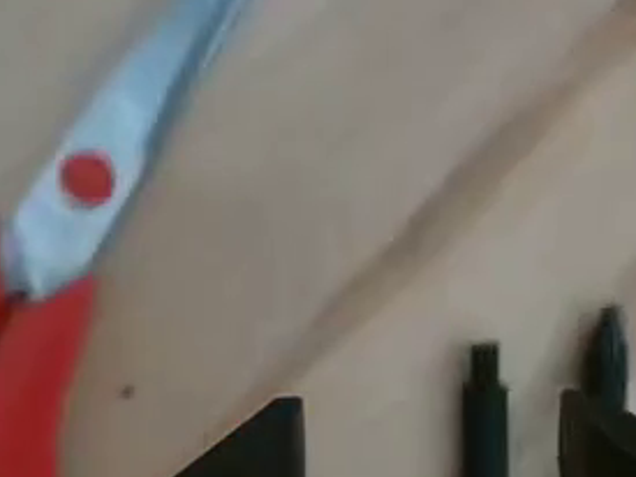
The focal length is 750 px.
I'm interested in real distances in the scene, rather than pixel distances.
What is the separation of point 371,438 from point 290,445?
71 mm

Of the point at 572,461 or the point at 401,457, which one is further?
the point at 401,457

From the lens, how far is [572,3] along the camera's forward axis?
184mm

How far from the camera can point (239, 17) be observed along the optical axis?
157 millimetres

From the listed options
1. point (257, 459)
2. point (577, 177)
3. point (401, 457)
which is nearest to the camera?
point (257, 459)

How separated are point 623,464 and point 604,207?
11.2cm

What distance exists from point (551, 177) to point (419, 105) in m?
0.037

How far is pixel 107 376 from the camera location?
142mm

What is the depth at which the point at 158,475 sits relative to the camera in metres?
0.143

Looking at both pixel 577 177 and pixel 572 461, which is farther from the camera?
pixel 577 177

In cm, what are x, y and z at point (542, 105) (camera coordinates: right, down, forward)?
(5.4, -3.1, 17.8)

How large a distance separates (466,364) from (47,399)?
0.087m

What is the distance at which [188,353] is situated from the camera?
0.483ft

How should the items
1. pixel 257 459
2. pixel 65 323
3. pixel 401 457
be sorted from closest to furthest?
pixel 257 459 → pixel 65 323 → pixel 401 457

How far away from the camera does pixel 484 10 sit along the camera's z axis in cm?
17.6

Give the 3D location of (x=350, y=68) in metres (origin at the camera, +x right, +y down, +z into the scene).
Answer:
(0.007, -0.036, 0.164)

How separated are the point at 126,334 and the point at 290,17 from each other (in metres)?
0.074

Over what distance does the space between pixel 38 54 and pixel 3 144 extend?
0.018 metres

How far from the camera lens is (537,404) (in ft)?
0.555

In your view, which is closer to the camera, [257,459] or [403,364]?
[257,459]

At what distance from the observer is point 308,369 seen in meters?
0.154

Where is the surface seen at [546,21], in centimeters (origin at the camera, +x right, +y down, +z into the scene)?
(5.5, -5.2, 18.1)

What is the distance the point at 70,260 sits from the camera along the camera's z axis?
0.139 metres
